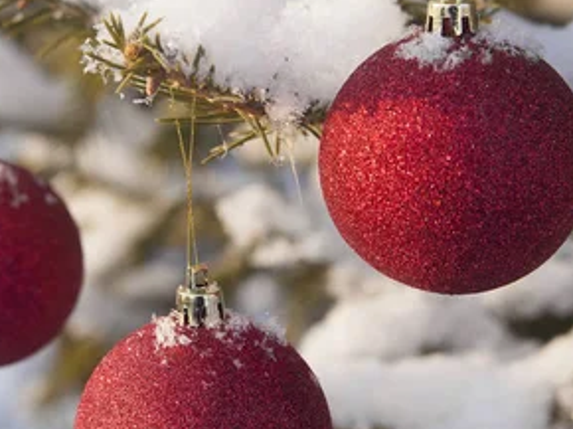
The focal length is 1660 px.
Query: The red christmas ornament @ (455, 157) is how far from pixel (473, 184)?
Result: 7 millimeters
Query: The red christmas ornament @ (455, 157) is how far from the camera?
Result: 334 millimeters
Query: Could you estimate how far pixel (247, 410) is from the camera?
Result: 352 millimeters
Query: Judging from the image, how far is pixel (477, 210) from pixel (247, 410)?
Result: 64 millimeters
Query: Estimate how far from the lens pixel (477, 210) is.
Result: 336 millimeters
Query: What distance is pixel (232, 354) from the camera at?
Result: 357 millimeters
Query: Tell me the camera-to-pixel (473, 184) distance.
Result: 335 millimeters
